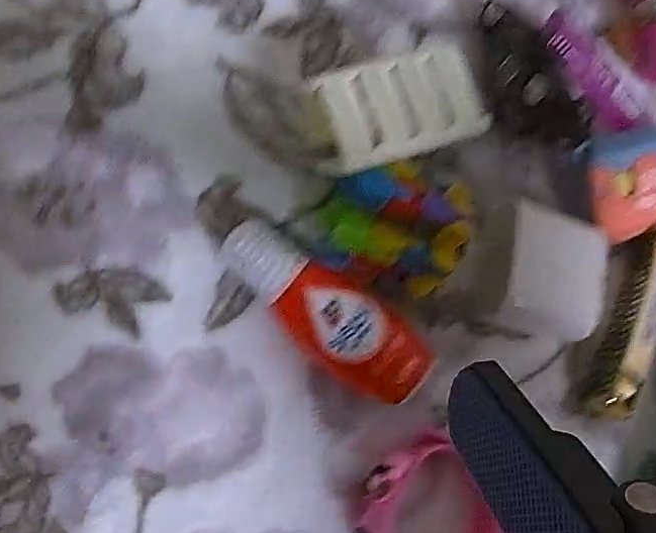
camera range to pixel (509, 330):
22.3 centimeters
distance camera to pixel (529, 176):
24.0 centimeters
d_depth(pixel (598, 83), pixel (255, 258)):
5.6 centimeters
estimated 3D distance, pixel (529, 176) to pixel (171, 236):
14.2 centimeters
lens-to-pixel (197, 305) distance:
19.3 centimeters
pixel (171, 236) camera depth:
19.5 centimeters
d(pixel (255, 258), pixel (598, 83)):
16.8 centimeters
